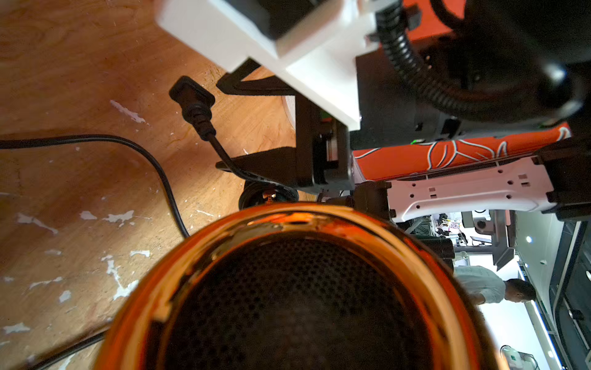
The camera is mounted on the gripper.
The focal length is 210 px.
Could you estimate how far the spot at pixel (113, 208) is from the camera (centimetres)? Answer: 17.2 centimetres or so.
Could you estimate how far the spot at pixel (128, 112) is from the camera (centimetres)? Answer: 19.3 centimetres or so.
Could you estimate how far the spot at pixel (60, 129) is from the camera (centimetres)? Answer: 15.5 centimetres or so.
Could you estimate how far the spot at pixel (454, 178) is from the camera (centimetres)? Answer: 35.1 centimetres or so.
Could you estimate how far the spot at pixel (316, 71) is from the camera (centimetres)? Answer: 7.7 centimetres or so.
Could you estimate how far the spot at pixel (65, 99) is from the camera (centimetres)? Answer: 16.0 centimetres or so.
